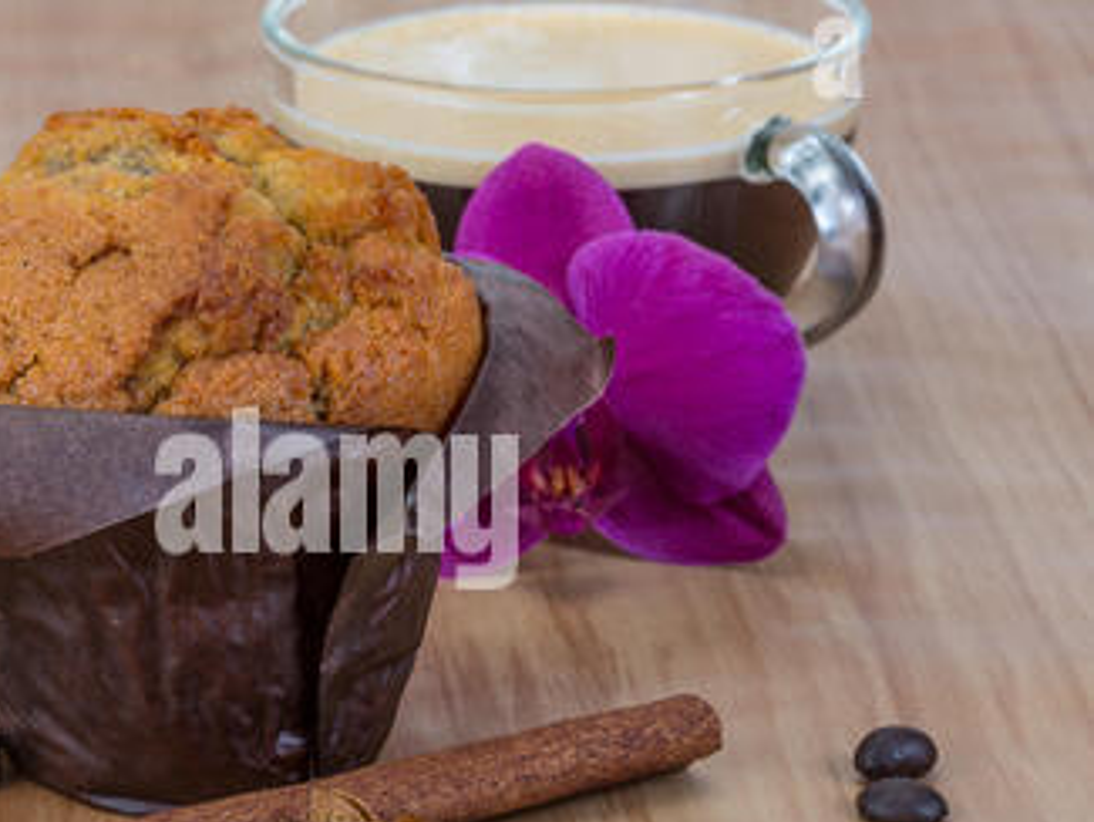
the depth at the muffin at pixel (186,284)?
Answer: 445 millimeters.
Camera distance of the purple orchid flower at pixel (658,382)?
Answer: 530 millimeters.
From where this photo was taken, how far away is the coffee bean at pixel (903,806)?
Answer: 466 millimeters.
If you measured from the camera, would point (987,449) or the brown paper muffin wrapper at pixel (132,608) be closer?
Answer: The brown paper muffin wrapper at pixel (132,608).
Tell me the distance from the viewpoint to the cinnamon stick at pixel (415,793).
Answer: 463 millimeters.
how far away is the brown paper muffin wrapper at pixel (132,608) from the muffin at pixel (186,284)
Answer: 39 millimeters.
